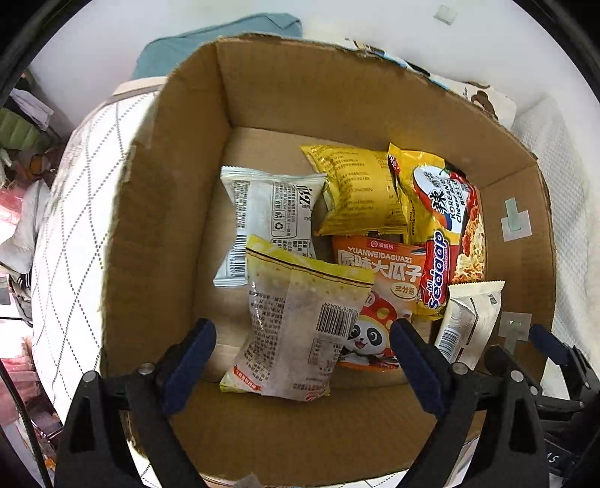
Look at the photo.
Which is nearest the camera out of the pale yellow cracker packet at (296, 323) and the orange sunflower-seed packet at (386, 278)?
The pale yellow cracker packet.
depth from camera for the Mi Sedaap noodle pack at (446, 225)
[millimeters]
169 mm.
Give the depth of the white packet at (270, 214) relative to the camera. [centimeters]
15.1 cm.
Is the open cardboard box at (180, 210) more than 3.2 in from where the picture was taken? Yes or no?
Yes.
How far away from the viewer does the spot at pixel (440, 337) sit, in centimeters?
16.6 cm.
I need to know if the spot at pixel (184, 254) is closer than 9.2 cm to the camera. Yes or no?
No.
